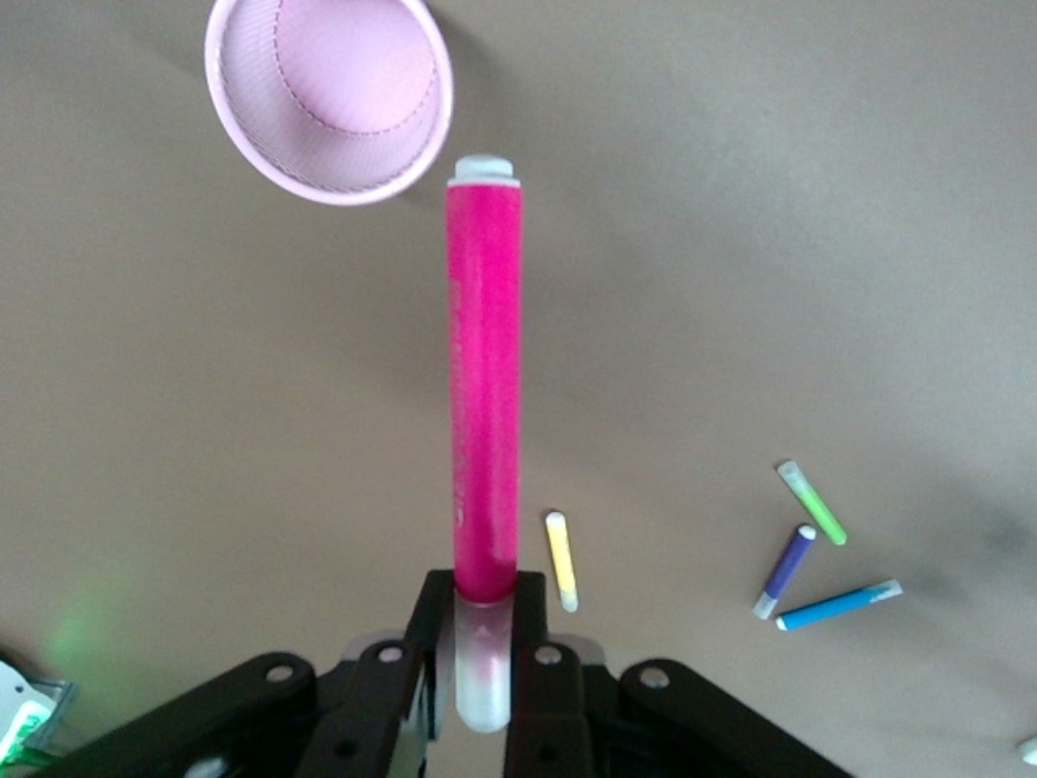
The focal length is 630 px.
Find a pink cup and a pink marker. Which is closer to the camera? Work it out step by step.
Pink cup: at (332, 89), depth ≈ 31.6 cm
Pink marker: at (483, 193), depth ≈ 11.8 cm
Depths: 11.8 < 31.6
Closer: pink marker
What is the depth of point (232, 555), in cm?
51.3
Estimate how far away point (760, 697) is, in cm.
77.9
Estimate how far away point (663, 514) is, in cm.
55.1
